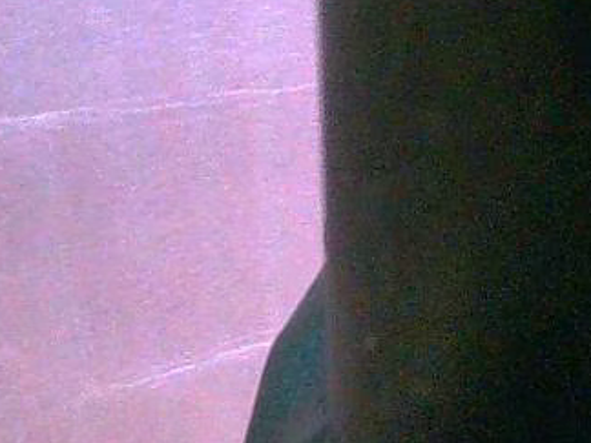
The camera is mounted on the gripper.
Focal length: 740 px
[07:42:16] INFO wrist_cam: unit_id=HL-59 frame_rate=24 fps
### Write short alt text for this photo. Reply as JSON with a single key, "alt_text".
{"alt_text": "A grainy close-up of a pinkish-purple surface with pale streaks, partly blocked by a large dark shape."}

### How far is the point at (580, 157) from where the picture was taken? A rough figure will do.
46 millimetres

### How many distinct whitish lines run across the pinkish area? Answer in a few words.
Two whitish lines.

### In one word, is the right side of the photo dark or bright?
Dark

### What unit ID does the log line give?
The unit ID in the log line is HL-59.

